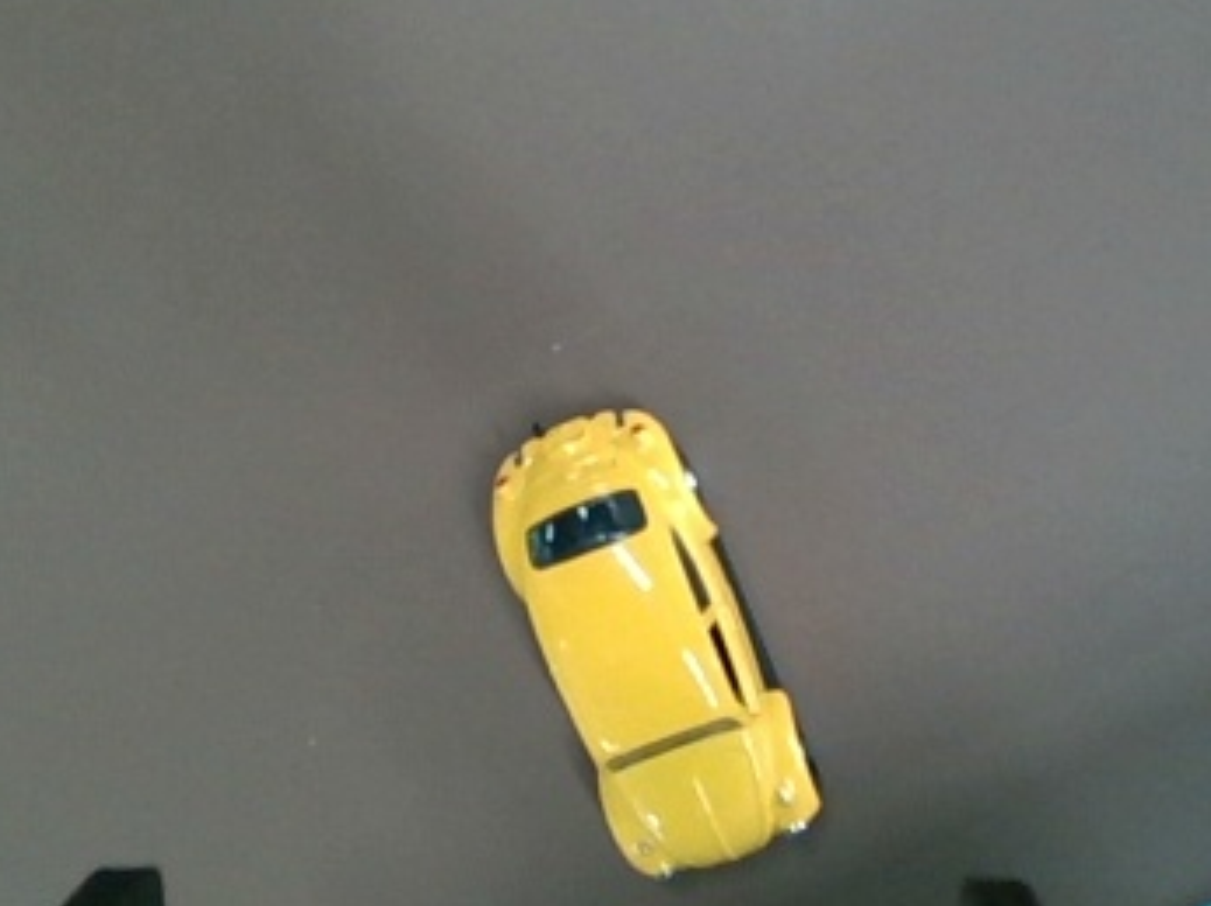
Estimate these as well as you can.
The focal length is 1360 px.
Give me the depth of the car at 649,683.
About 28.7 cm.
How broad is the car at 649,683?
About 4.5 cm.
